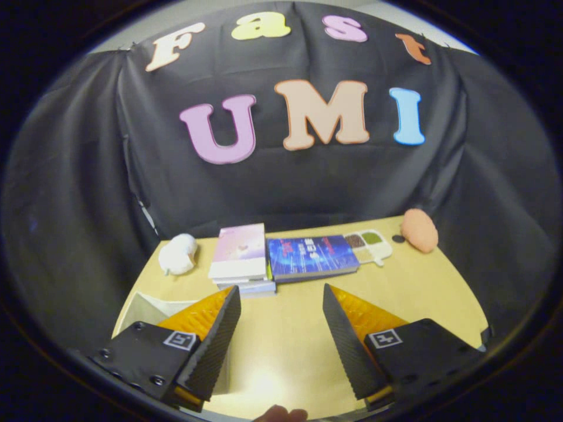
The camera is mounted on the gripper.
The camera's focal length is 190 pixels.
The range from the camera to pixel (263, 240) is 57.2 centimeters.
In camera coordinates, pixel (196, 214) has a depth of 83.8 centimeters.
In the depth comparison of pixel (258, 193) and pixel (255, 343), the closer one is pixel (255, 343).
The distance from the camera to pixel (305, 259) comes out to 51.4 centimeters.
